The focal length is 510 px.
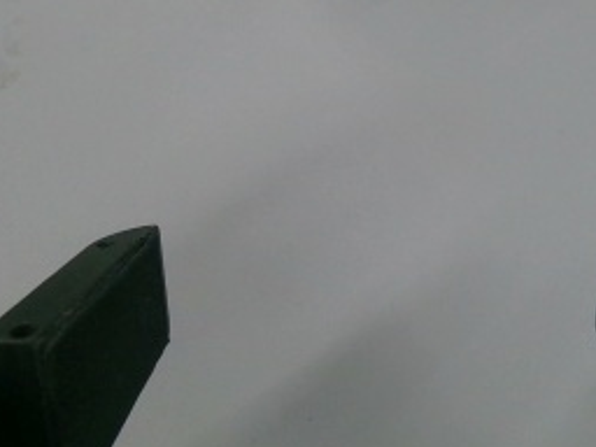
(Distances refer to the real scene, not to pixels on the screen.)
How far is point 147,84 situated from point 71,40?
0.196 feet

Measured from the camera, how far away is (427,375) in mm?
139

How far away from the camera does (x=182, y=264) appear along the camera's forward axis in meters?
0.172

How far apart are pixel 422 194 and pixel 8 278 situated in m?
0.147

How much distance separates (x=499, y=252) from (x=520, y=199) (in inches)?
0.86

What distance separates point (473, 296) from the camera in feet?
0.487

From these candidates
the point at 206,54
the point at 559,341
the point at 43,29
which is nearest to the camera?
the point at 559,341

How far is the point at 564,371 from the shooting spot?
13.3 centimetres

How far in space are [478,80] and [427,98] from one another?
22 mm

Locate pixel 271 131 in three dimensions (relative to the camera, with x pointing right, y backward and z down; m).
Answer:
(-0.010, -0.196, -0.036)

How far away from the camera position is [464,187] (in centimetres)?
16.9

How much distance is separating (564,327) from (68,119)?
205mm

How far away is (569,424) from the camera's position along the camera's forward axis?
126 millimetres

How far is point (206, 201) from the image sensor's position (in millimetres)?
184

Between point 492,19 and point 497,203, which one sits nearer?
point 497,203

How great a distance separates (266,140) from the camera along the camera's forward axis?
0.638ft

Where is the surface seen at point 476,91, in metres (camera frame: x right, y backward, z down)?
(0.069, -0.189, -0.051)

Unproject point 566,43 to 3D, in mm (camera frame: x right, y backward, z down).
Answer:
(108, -195, -73)

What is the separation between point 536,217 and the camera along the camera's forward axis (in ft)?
0.519

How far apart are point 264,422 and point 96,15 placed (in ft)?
0.716

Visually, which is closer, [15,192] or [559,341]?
[559,341]

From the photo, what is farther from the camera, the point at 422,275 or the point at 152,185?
the point at 152,185

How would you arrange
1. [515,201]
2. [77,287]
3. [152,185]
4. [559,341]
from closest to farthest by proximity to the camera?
1. [77,287]
2. [559,341]
3. [515,201]
4. [152,185]
